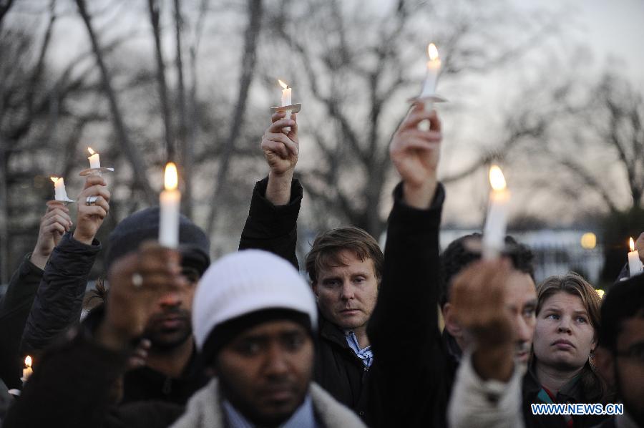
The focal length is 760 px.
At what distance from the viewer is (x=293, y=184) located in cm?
329

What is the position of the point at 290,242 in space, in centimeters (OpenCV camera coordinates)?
(-13, 12, 320)

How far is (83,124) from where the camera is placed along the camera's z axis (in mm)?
25594

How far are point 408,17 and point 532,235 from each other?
1267cm

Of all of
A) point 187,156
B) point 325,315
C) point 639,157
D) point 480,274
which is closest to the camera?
point 480,274

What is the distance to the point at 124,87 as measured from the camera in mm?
26031

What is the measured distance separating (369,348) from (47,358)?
6.48 ft

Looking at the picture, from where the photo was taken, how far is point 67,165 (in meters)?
22.4

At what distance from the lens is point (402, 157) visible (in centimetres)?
209

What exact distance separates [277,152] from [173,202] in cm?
150

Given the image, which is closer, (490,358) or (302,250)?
(490,358)

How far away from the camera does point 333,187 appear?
19.2 meters

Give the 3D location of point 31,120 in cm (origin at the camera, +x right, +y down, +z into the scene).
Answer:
(-920, -295, 2412)

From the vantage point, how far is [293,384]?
201 centimetres

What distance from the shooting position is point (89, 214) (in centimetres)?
325

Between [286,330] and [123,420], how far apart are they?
55 cm

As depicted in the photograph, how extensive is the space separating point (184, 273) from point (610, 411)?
1875 mm

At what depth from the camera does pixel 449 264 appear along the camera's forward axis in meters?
2.65

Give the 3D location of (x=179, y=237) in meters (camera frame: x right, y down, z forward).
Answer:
(-0.51, 0.08, 2.70)

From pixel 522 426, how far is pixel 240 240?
1.54 m

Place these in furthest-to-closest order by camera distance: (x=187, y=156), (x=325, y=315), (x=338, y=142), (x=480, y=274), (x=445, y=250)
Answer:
(x=338, y=142)
(x=187, y=156)
(x=325, y=315)
(x=445, y=250)
(x=480, y=274)

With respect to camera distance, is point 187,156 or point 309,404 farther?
point 187,156
